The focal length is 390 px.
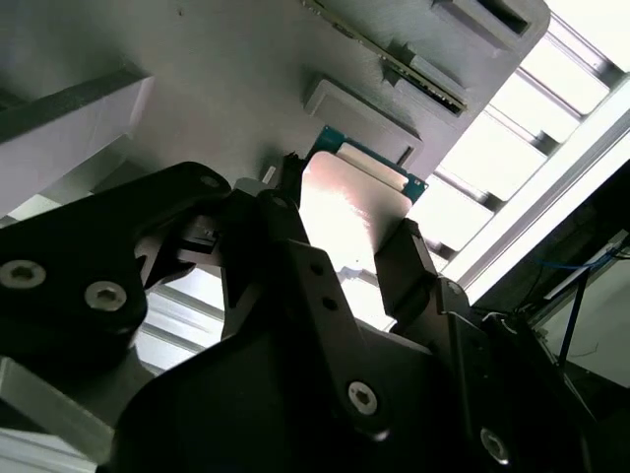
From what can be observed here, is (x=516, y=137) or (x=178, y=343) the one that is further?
(x=178, y=343)

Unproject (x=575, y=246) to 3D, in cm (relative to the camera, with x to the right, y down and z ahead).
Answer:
(77.4, 3.5, 114.2)

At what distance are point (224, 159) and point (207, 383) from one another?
15.4cm

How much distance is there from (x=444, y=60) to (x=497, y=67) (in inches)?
0.97

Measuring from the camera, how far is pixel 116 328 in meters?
0.061

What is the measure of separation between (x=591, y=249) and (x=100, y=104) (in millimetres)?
1337

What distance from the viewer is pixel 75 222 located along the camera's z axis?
0.249ft

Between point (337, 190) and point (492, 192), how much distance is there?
0.116 m

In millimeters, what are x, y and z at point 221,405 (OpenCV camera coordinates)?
(-14, 26, 59)

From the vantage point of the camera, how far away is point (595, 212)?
1.072 m

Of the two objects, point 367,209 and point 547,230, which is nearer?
point 367,209

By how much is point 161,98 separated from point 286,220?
116mm

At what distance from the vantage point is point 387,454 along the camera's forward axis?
0.200 feet

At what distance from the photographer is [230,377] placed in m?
0.064

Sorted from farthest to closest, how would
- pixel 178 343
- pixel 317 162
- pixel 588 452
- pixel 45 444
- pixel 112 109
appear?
pixel 45 444
pixel 178 343
pixel 112 109
pixel 317 162
pixel 588 452

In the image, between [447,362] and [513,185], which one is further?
[513,185]

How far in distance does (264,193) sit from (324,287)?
4.3 centimetres

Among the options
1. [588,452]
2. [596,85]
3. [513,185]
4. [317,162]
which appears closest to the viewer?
[588,452]

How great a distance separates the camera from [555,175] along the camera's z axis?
209 millimetres

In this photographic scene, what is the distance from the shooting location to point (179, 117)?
0.615 feet

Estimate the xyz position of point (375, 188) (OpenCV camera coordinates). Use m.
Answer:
(0.023, -0.017, 0.145)

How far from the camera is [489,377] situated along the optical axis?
0.084 m

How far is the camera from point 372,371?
0.070 metres
